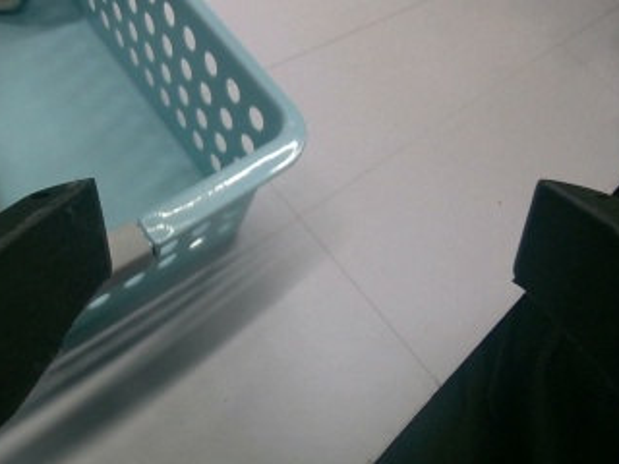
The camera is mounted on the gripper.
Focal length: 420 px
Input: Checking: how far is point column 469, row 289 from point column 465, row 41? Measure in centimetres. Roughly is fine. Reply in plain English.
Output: The vector from point column 469, row 289 to point column 465, row 41 has a length of 21 centimetres.
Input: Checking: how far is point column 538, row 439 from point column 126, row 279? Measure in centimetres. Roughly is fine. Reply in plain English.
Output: The vector from point column 538, row 439 to point column 126, row 279 has a length of 20 centimetres.
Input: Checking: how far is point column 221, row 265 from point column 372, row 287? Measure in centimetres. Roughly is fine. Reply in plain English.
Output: The vector from point column 221, row 265 to point column 372, row 287 has a length of 8 centimetres.
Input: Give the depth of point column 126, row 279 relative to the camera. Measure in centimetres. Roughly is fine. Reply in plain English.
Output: The depth of point column 126, row 279 is 11 centimetres.
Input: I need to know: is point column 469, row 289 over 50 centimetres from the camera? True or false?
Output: false
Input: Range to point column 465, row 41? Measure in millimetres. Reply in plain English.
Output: Along the camera's viewing axis, point column 465, row 41 is 334 millimetres out.
